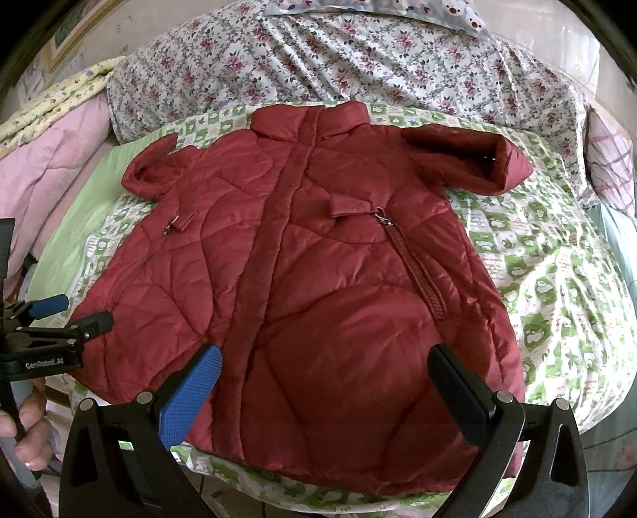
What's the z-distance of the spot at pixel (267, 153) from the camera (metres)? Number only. 0.431
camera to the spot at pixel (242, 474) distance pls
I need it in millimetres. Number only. 154
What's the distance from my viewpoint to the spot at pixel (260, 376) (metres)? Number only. 0.189
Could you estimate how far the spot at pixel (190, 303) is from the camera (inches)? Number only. 9.9
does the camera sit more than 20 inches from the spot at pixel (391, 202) no
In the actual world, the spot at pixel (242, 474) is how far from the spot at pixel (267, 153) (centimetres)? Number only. 49.9
